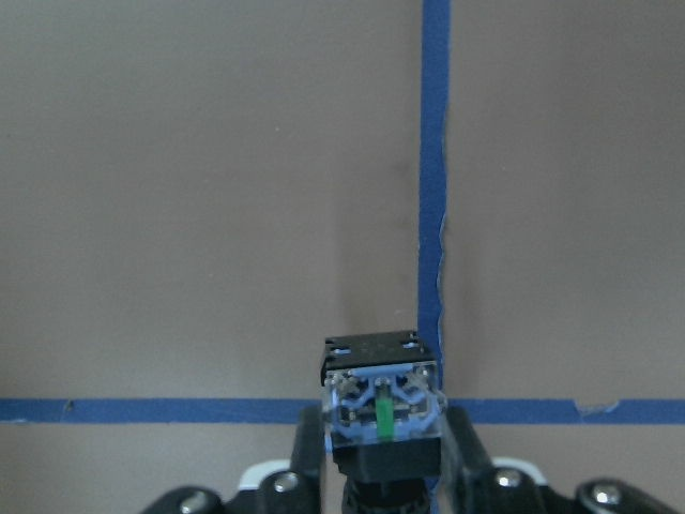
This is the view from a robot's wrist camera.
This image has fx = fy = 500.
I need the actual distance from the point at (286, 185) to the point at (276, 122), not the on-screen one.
23mm
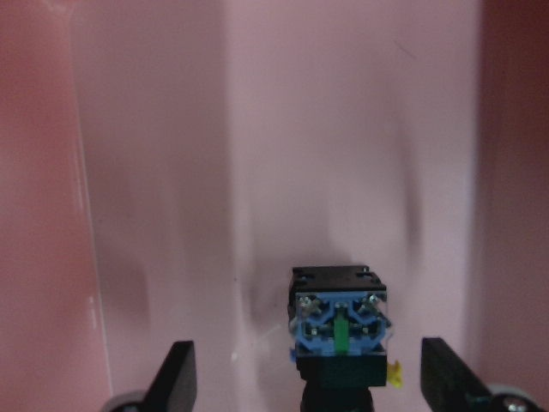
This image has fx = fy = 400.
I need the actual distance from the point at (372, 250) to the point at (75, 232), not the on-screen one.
119mm
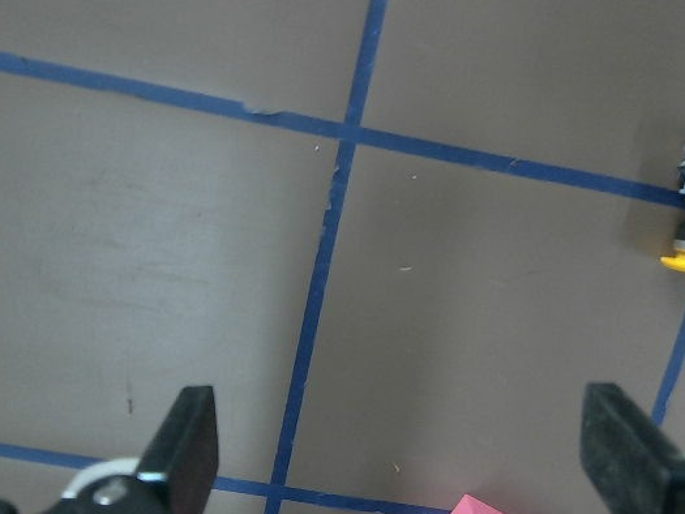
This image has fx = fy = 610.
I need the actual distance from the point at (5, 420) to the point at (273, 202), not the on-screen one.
223mm
